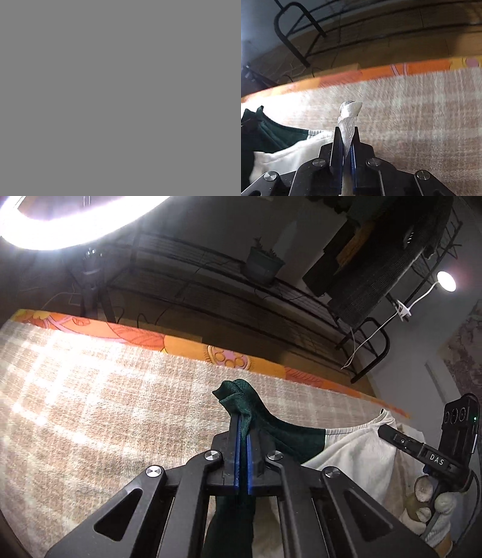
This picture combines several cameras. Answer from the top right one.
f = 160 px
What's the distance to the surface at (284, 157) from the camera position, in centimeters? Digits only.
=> 17.1
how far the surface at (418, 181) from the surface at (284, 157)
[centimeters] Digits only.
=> 16.6
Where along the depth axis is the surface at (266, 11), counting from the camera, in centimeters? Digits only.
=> 117.9
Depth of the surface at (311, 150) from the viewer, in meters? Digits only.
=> 0.159
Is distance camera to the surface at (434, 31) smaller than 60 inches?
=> yes
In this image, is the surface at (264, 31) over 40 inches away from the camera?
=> yes
